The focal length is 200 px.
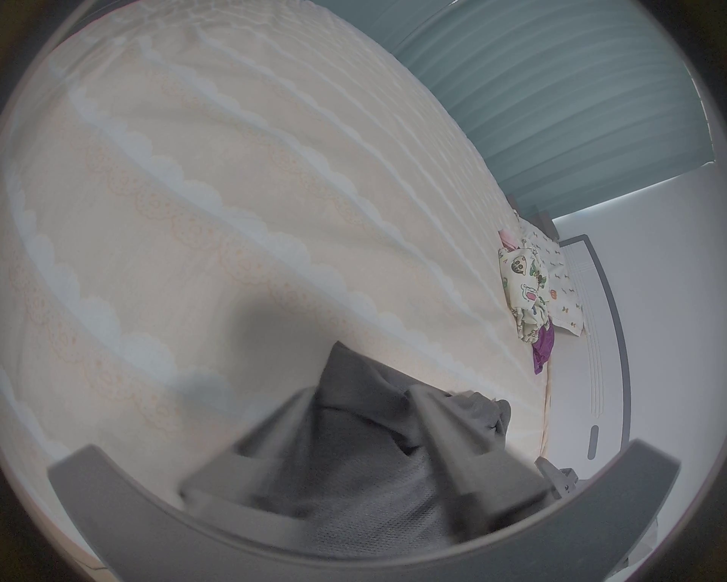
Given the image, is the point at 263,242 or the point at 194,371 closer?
the point at 194,371

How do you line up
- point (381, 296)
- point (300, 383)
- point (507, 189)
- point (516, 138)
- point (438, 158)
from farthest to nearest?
point (507, 189)
point (516, 138)
point (438, 158)
point (381, 296)
point (300, 383)

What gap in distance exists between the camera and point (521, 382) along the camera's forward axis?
36.2 cm

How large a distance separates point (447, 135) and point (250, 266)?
0.63 m

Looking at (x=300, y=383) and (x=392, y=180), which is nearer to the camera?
(x=300, y=383)

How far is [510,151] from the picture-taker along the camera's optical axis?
0.96 m

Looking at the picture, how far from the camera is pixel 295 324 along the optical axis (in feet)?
0.32

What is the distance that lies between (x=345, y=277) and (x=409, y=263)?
0.07 metres

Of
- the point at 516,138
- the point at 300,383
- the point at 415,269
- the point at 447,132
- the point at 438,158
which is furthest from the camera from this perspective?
the point at 516,138

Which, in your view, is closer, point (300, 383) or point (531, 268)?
point (300, 383)

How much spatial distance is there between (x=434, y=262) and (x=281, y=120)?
18.8 centimetres

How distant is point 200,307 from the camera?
7.1 cm

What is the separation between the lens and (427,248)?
0.628 ft

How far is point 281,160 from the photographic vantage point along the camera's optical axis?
0.359 ft

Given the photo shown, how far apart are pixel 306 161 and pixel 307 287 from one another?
0.299ft

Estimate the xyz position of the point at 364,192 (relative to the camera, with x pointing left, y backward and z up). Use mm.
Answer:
(-2, -151, 80)

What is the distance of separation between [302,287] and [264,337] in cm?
3.3

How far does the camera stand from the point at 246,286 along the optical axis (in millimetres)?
86

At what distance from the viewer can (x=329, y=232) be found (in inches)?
4.77

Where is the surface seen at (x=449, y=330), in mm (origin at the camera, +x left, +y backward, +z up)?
(-88, -186, -40)

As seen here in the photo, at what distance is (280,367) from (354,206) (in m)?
0.12

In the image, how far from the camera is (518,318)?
1.254 feet

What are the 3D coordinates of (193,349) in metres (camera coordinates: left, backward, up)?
(0.071, -0.065, -0.025)
